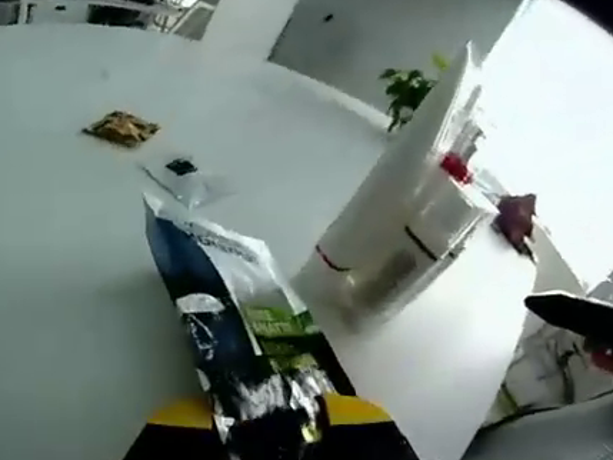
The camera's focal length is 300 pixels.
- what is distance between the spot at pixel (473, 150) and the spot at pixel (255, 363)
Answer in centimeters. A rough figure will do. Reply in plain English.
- About 19 centimeters, straight-line.
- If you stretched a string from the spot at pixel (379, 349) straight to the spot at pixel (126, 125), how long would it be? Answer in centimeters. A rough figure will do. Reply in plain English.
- The distance is about 31 centimeters.
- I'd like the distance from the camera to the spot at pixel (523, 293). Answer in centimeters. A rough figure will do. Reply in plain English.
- Looks like 58 centimeters.
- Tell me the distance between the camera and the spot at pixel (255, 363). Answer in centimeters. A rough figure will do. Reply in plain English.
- Depth: 11 centimeters.
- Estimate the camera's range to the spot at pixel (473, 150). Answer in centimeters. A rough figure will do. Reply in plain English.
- I'd estimate 18 centimeters.
